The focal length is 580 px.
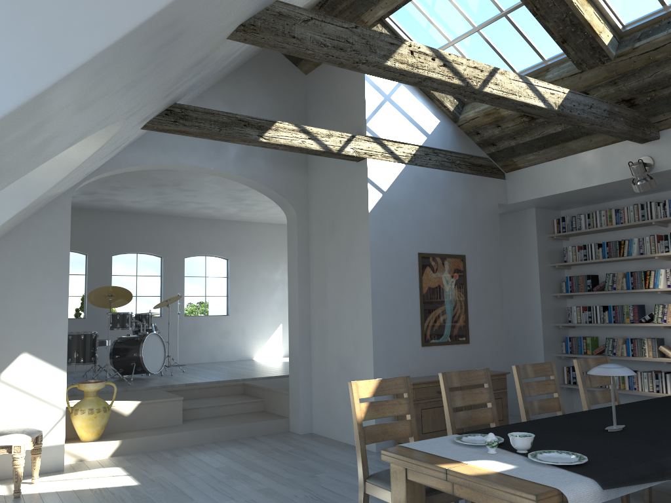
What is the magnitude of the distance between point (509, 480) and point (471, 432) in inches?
35.8

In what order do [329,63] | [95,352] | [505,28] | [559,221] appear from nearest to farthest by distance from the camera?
1. [329,63]
2. [505,28]
3. [559,221]
4. [95,352]

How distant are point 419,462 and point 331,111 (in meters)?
5.05

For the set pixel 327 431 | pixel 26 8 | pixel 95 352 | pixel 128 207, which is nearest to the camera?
pixel 26 8

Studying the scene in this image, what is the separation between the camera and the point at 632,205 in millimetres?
7181

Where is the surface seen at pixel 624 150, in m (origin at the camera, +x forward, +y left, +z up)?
(6.17, -3.06, 1.07)

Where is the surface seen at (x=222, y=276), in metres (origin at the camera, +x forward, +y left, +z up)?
(12.17, 2.37, -0.53)

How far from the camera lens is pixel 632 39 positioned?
5.26 metres

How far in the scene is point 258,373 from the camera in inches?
362

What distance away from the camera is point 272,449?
6.18m

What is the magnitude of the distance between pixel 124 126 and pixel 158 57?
1725 mm

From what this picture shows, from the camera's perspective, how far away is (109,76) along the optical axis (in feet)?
7.04

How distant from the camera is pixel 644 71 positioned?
5.33 m

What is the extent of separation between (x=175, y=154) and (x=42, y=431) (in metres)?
3.10

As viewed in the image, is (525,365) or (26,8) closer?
(26,8)

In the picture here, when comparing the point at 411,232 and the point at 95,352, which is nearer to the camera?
the point at 411,232

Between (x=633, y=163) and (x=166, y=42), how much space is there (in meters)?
5.17

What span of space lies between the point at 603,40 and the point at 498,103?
4.49 feet

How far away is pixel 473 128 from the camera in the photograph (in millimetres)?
7008

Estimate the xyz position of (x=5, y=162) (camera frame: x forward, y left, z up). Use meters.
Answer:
(2.25, 1.28, 0.34)

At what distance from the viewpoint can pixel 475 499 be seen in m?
2.42

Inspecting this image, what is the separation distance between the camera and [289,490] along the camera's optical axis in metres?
4.73

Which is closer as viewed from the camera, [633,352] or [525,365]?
[525,365]
